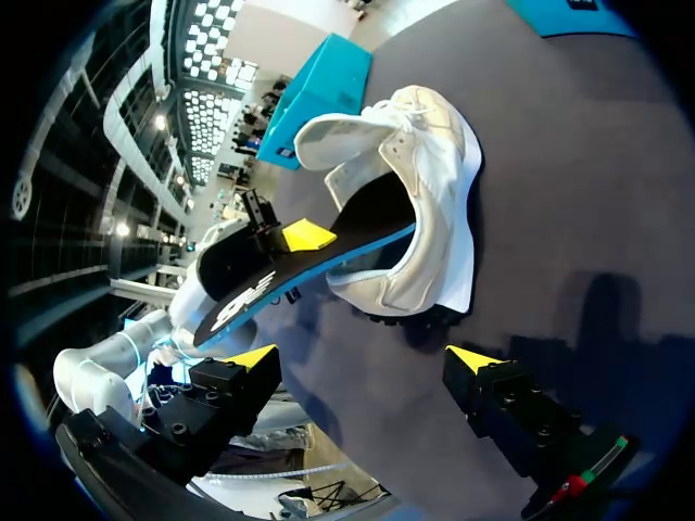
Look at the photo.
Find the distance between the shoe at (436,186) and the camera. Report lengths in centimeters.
16.1 centimeters.

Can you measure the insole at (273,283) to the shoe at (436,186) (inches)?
5.3 inches.

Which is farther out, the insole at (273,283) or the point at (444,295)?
The point at (444,295).

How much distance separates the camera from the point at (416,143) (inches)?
6.2 inches.

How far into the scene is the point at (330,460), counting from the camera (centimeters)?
153.9 centimeters.

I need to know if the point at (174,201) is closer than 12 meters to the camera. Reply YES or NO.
YES.

